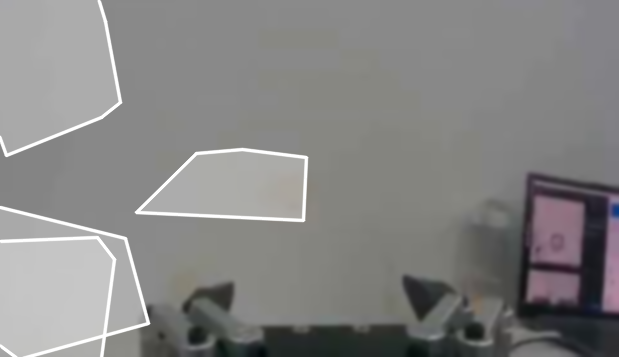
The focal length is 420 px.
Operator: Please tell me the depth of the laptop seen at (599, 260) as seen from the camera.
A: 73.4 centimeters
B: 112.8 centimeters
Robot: A
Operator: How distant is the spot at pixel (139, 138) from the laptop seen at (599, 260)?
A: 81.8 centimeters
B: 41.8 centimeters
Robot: A
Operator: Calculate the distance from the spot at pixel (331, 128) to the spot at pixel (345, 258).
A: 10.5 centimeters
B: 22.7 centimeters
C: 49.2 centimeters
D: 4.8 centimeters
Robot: B
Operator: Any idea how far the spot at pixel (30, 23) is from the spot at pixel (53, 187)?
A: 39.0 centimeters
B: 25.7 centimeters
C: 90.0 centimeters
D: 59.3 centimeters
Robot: B
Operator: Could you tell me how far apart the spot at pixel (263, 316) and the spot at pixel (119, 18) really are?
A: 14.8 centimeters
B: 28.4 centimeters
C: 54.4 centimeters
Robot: C
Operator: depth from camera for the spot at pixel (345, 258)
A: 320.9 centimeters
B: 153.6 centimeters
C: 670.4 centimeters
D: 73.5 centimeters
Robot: D
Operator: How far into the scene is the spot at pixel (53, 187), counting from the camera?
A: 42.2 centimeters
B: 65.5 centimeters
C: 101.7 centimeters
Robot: B
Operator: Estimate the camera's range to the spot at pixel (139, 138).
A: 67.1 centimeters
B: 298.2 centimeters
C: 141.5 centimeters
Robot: A
